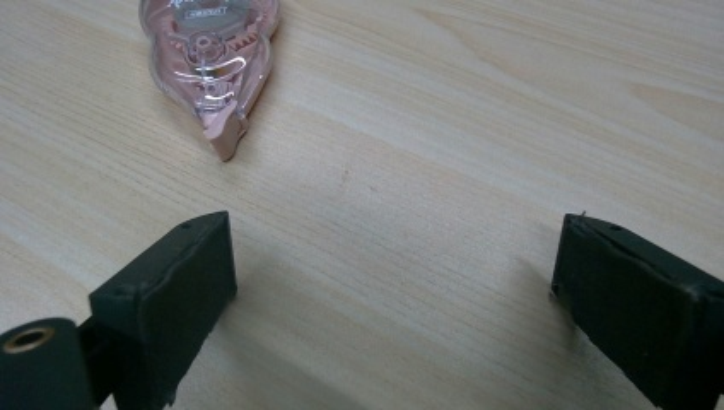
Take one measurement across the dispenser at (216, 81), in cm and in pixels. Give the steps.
True size ~ 3.7 cm
Edge pixels: (154, 81), (265, 81)
Apparent size = 265 - 154 = 111 px
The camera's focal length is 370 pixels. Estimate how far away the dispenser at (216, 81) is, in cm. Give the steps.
Distance from the camera = focal length * true size / apparent size = 370 * 3.7 / 111 = 12.3 cm
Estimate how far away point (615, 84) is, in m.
0.135
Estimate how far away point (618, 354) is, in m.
0.068
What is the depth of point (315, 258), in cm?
10.3
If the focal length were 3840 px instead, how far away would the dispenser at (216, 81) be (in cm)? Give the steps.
Distance from the camera = focal length * true size / apparent size = 3840 * 3.7 / 111 = 128.0 cm
